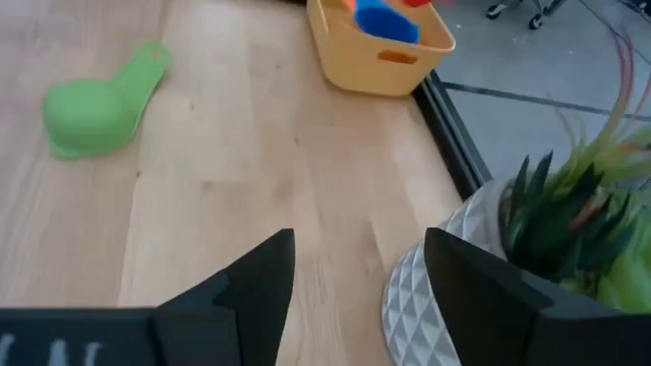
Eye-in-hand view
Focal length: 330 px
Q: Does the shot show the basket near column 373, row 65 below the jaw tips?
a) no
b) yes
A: a)
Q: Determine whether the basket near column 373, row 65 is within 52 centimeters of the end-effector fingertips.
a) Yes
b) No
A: a)
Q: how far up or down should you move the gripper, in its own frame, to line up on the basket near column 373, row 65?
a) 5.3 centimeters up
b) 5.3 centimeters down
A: a)
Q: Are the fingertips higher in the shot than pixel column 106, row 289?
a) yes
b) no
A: a)
